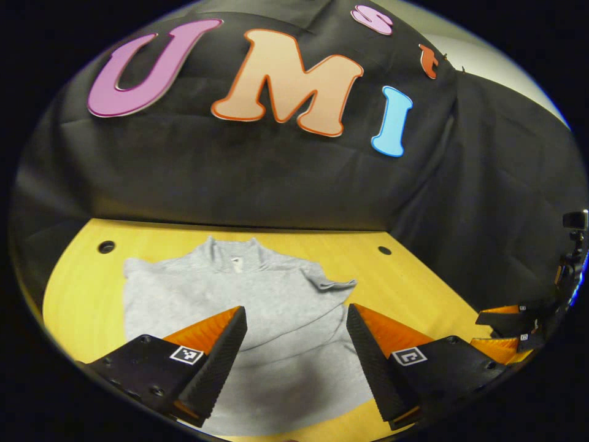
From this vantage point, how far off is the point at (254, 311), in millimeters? 302 millimeters
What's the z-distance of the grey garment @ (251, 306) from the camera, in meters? 0.309 meters
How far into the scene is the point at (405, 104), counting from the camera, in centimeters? 43.0 centimeters
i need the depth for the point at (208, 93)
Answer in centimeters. 29.8 centimeters
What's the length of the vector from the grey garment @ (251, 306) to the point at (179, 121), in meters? 0.443 meters
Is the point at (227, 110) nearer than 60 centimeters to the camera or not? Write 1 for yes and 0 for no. 1
